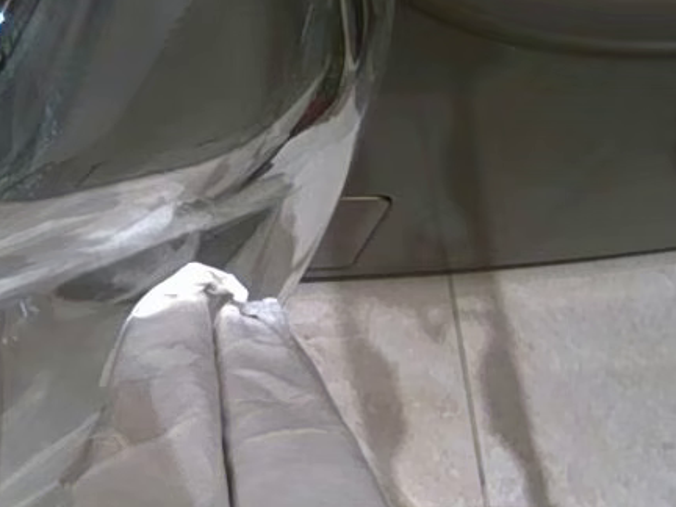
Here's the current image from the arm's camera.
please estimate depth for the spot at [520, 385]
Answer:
The distance from the camera to the spot at [520, 385] is 78.1 cm.
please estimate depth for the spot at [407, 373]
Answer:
The distance from the camera to the spot at [407, 373] is 76.5 cm.
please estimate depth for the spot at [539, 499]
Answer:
The distance from the camera to the spot at [539, 499] is 74.7 cm.
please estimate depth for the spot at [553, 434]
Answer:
The distance from the camera to the spot at [553, 434] is 77.0 cm.
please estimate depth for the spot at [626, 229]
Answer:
The distance from the camera to the spot at [626, 229] is 77.6 cm.
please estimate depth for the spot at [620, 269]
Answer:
The distance from the camera to the spot at [620, 269] is 83.7 cm.
